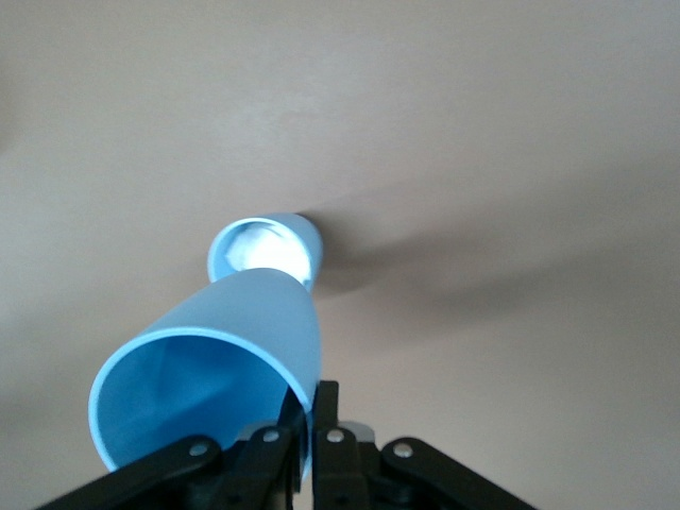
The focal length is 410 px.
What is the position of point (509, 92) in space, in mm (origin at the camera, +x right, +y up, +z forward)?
(143, 140, 350)

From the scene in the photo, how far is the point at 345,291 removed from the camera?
0.411 m

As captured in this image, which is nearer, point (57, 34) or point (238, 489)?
point (238, 489)

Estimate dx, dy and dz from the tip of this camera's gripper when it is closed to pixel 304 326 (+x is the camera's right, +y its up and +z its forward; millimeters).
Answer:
(-5, 30, 11)

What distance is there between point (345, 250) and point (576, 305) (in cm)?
22.4

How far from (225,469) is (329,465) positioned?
0.030 m

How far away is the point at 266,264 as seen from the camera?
35.9cm

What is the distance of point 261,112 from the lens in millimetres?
381

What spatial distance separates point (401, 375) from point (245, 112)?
30.2 centimetres

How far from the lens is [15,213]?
0.440 m

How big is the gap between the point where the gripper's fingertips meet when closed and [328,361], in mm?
273

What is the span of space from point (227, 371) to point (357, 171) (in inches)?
8.98

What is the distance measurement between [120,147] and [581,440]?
0.553m

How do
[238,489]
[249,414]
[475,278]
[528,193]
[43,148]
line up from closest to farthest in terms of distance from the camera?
[238,489], [249,414], [528,193], [475,278], [43,148]

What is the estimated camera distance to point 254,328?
144 millimetres

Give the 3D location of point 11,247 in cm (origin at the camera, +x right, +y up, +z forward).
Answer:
(-36.7, 1.1, 45.1)

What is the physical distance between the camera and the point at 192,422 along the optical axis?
185mm

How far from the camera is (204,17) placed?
1.208 feet

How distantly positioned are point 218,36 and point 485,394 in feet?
1.412

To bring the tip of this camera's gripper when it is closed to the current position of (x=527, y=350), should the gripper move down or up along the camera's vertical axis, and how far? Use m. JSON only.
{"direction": "down", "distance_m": 0.032}

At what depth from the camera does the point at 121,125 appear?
402mm

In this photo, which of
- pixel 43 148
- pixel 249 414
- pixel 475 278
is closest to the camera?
pixel 249 414

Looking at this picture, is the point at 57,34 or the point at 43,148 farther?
the point at 43,148

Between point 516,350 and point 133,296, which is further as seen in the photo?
point 133,296

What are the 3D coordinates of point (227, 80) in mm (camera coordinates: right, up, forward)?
(-106, 163, 378)

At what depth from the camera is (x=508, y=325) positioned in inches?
15.67

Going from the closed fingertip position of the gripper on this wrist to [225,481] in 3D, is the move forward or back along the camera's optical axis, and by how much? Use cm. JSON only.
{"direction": "back", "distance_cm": 7.2}
